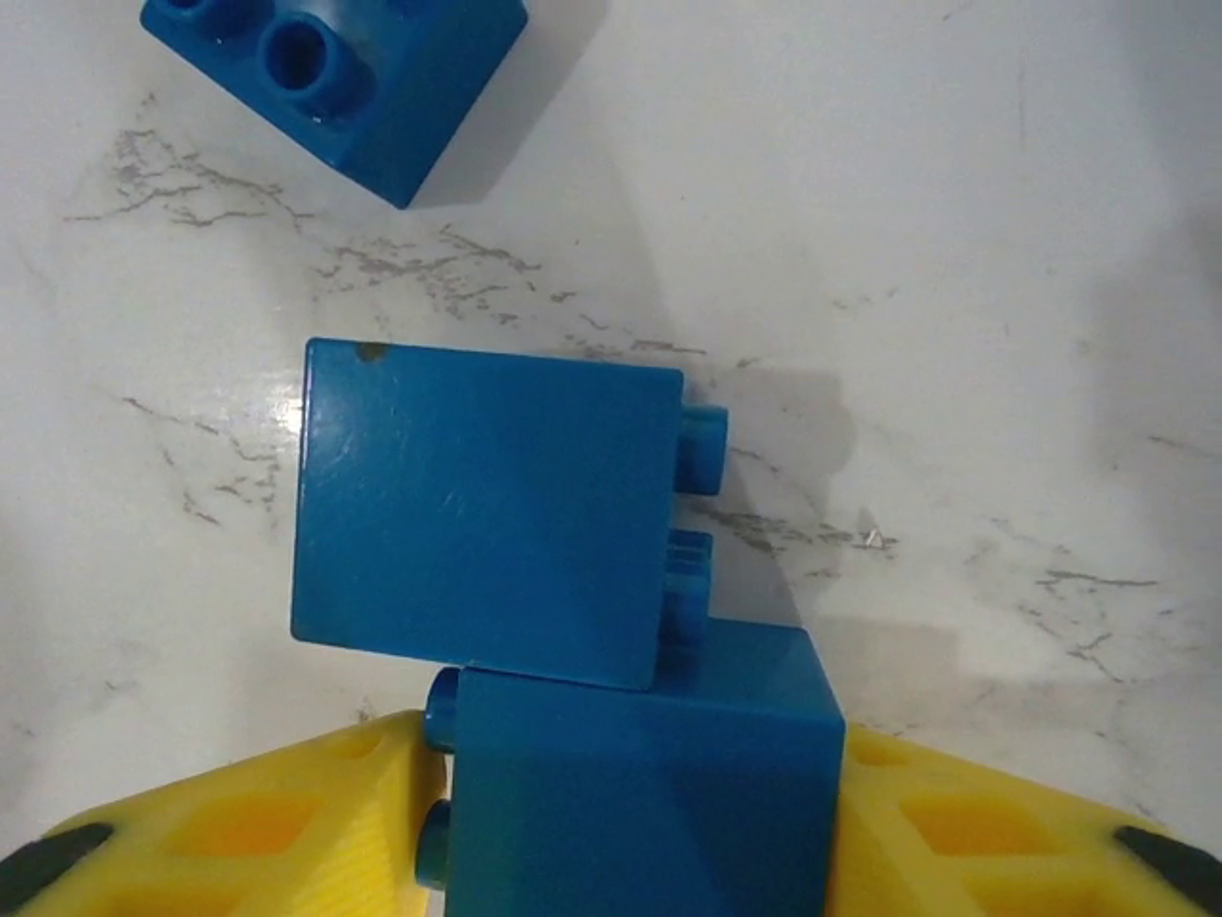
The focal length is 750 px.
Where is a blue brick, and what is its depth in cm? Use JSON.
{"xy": [485, 495], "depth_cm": 7.4}
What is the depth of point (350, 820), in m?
0.07
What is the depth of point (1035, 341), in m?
0.09
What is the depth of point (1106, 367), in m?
0.09
